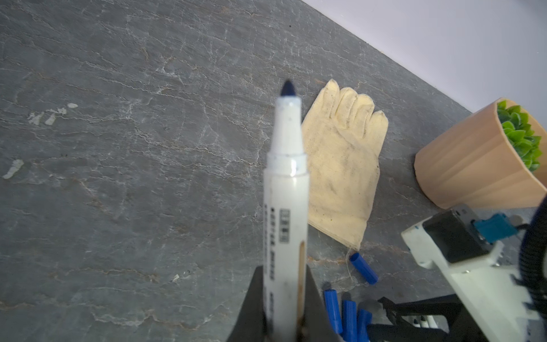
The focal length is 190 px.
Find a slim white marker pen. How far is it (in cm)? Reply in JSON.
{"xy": [283, 315], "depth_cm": 5.9}
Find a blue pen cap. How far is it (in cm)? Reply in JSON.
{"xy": [348, 304], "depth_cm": 20.6}
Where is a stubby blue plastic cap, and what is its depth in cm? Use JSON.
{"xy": [356, 259], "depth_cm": 22.5}
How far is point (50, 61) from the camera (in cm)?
20.1
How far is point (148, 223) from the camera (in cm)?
18.0
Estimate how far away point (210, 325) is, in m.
0.168
